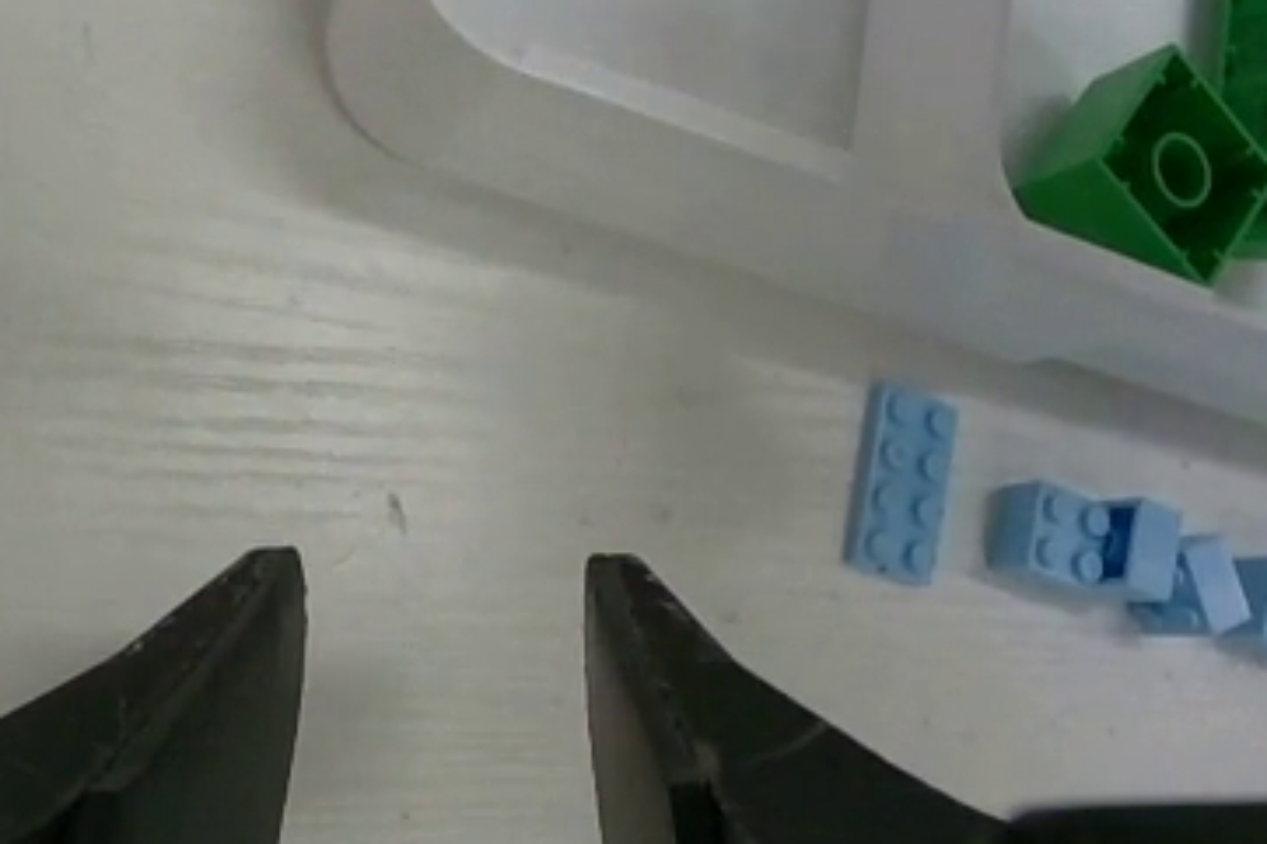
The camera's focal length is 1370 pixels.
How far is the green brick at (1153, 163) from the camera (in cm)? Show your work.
Actual span ≈ 3.6 cm
Opposite edges: (1068, 112), (1251, 222)
Span in pixels = sqrt((1251 - 1068)^2 + (222 - 112)^2) = 214 px
Depth = focal length * actual span / span in pixels = 1370 * 3.6 / 214 = 23.0 cm
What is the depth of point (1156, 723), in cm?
24.7
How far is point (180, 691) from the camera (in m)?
0.101
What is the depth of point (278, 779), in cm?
13.2
